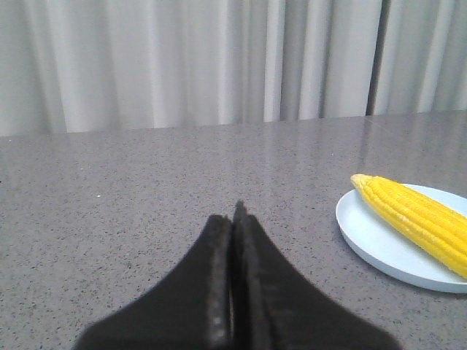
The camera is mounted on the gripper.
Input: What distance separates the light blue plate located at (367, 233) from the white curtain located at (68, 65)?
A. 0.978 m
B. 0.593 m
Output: B
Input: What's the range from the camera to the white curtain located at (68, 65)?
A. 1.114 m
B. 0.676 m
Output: B
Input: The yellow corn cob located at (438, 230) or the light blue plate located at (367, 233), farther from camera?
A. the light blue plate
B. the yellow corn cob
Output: A
